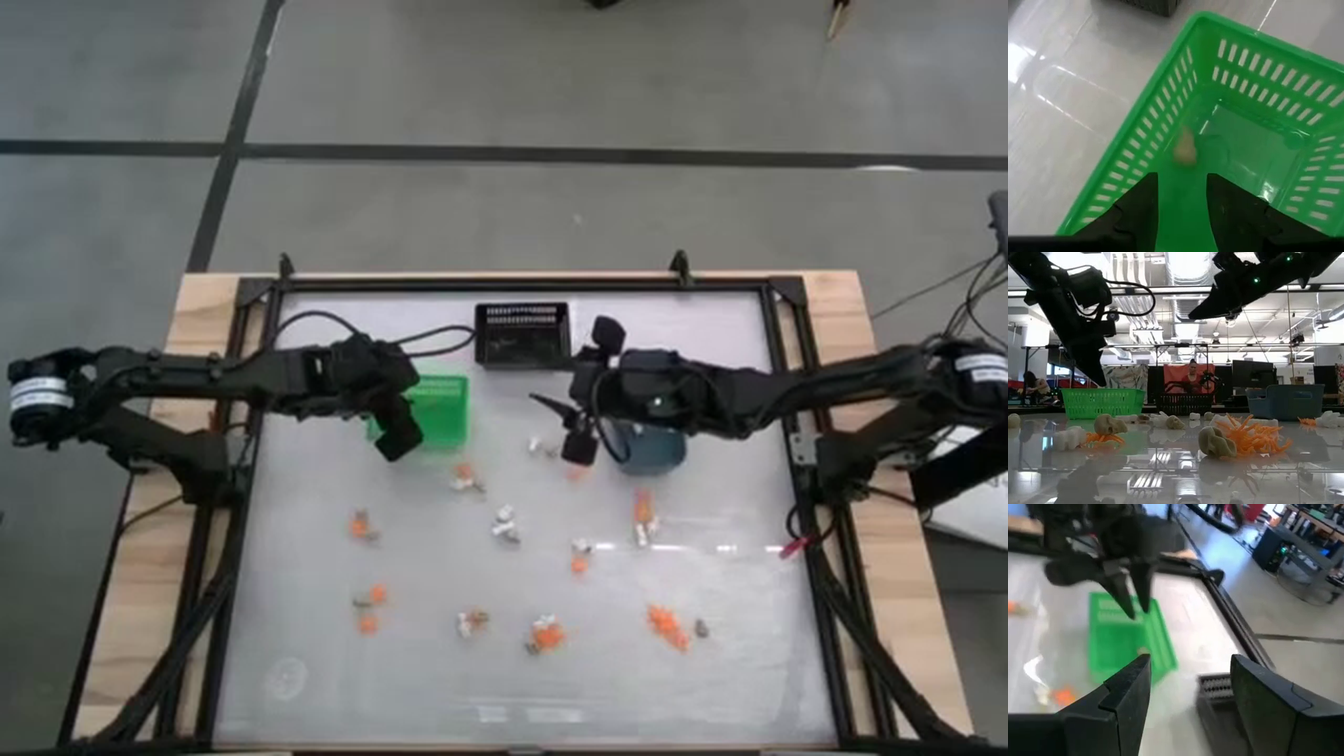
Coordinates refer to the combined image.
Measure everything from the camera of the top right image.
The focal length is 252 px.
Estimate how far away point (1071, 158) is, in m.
0.190
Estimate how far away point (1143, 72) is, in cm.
19.7
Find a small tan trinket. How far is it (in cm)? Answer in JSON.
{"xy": [1185, 150], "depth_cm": 17.2}
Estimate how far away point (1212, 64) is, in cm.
16.2
